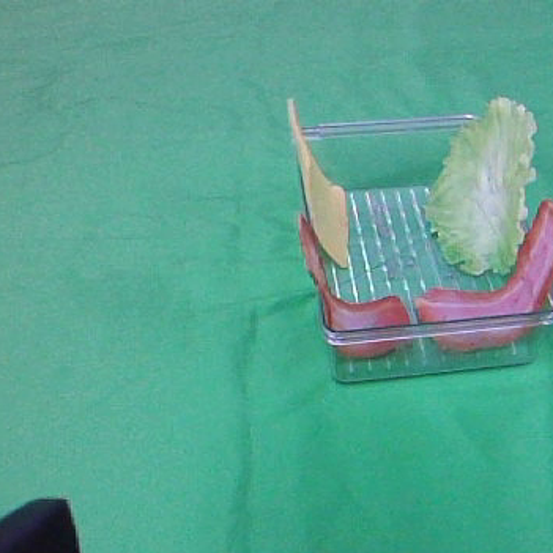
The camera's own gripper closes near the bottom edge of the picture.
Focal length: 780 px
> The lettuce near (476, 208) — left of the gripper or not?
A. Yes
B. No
B
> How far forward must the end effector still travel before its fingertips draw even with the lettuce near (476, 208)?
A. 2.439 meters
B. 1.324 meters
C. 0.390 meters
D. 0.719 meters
C
